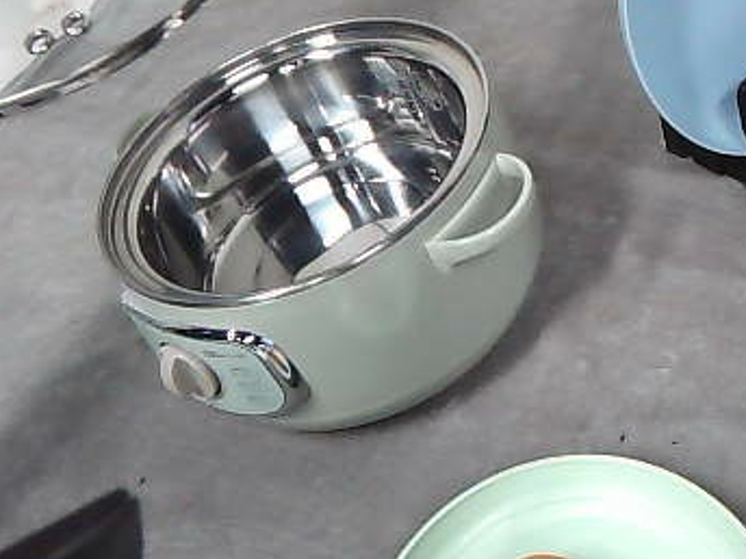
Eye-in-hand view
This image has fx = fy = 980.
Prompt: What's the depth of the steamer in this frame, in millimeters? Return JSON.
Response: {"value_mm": 655}

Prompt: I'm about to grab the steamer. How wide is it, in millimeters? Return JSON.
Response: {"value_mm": 219}

